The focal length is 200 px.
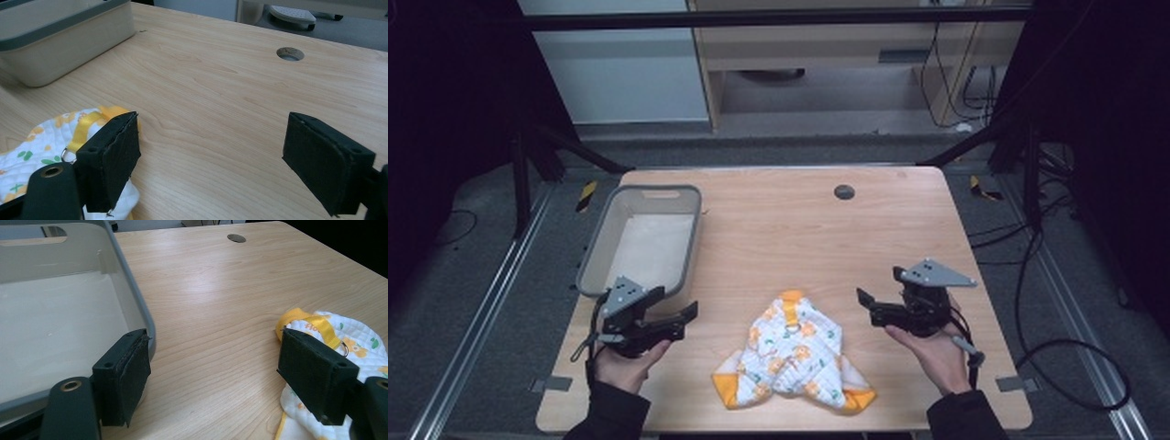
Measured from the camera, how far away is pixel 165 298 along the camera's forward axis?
12.25 inches

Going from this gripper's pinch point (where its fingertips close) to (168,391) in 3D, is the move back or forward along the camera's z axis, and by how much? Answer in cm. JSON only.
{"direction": "forward", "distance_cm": 9.7}

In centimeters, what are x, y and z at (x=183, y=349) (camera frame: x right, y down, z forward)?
(-1.3, 2.4, 25.0)

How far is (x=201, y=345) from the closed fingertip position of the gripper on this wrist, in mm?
145

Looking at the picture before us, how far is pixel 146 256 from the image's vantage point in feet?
1.275

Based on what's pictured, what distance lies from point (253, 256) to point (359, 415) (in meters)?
0.435

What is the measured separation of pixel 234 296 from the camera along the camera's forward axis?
0.337m

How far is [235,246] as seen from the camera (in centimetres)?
46.9

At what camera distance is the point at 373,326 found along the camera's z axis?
12.96 inches

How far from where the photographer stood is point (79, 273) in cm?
32.0

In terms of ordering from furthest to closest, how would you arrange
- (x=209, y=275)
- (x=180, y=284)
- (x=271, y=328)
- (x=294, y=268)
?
1. (x=294, y=268)
2. (x=209, y=275)
3. (x=180, y=284)
4. (x=271, y=328)

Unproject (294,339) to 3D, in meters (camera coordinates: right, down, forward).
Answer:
(0.045, 0.004, 0.089)

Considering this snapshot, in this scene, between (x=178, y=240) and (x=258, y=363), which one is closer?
(x=258, y=363)

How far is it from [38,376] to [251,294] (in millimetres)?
316

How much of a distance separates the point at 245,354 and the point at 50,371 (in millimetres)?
225

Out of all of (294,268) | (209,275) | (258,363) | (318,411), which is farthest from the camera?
(294,268)

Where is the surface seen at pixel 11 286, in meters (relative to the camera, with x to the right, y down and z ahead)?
(-0.262, -0.063, 0.282)

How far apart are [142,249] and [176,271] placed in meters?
0.099

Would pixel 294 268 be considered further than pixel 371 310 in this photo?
Yes

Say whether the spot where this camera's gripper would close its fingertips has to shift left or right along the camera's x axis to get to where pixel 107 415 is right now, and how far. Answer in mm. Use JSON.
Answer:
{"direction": "left", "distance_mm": 40}

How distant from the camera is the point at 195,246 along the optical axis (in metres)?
0.443

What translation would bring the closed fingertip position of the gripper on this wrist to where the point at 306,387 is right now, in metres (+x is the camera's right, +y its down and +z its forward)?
(0.037, 0.016, -0.032)

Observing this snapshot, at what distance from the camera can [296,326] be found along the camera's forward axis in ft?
0.759

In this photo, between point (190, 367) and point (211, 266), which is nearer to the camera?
point (190, 367)

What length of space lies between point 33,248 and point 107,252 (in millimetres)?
96

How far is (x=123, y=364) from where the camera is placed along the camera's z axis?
0.071 m

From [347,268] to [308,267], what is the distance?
10.8 cm
